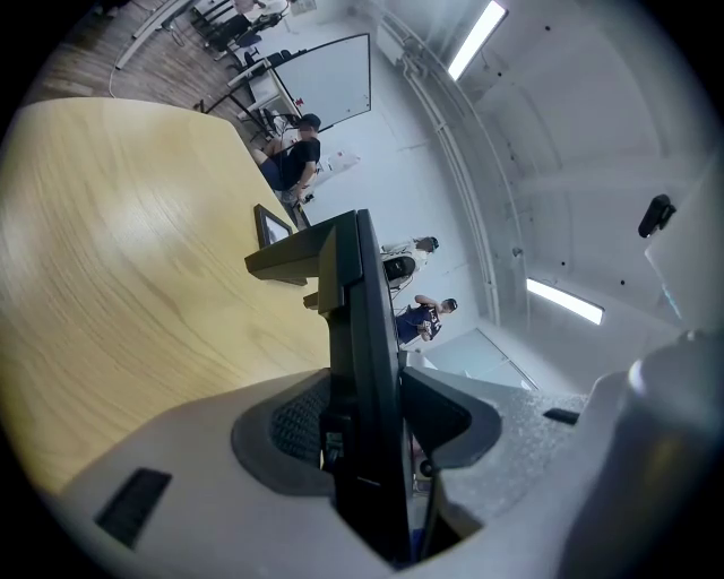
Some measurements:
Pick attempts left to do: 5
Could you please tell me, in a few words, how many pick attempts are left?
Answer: 5 pick attempts
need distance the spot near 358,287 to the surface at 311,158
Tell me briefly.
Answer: It comes to 6.0 feet.
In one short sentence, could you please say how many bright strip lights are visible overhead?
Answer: There are two bright strip lights visible overhead.
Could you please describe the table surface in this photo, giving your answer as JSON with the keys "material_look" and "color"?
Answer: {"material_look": "wood grain", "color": "light yellowish brown"}
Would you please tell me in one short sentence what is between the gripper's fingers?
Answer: A black, angular object is between the gripper's fingers.
